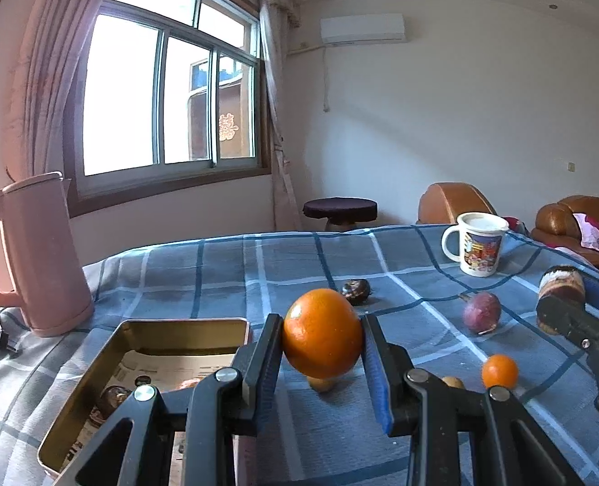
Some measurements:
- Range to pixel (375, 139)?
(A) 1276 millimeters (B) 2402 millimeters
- (B)
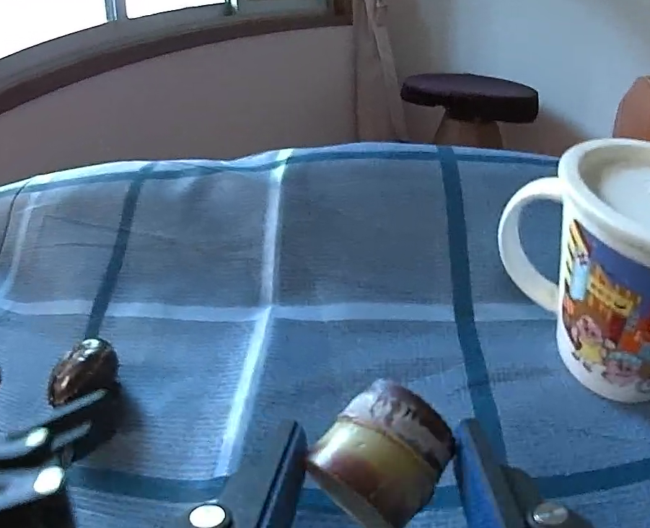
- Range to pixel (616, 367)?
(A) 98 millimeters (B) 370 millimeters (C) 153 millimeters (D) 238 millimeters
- (C)
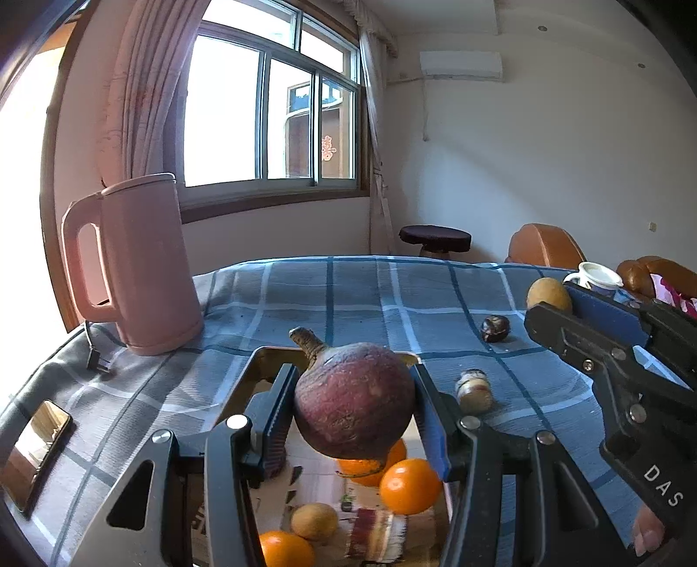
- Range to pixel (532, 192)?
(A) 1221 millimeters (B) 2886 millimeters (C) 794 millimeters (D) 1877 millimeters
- (D)
